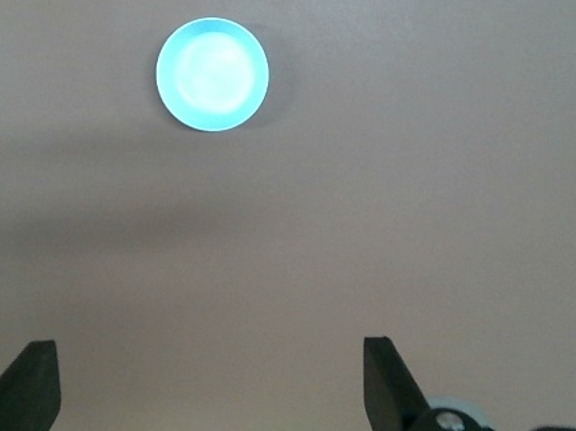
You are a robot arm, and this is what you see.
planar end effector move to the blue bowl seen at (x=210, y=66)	1 inch to the left / 4 inches up
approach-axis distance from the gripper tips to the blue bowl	17 inches
